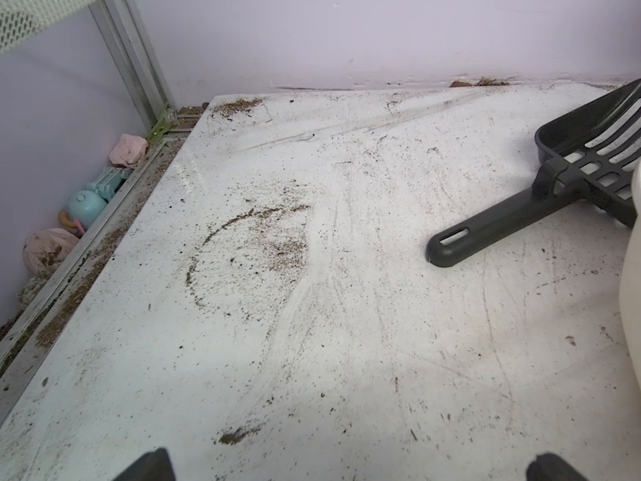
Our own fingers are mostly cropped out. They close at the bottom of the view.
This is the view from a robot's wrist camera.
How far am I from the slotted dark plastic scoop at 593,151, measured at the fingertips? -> 0.314 m.
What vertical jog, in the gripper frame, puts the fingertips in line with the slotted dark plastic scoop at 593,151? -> Up by 0.030 m.
